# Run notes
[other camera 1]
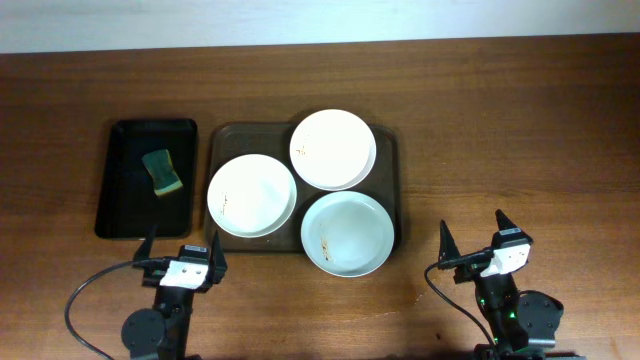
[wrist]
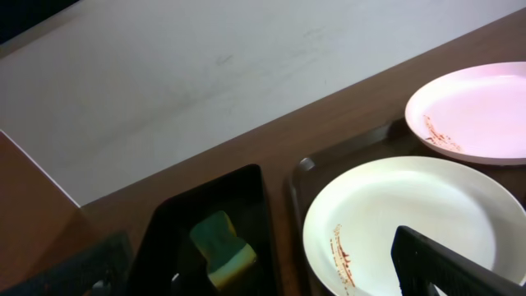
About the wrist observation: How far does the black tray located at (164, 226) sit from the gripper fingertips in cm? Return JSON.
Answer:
{"estimate_cm": 36.3}
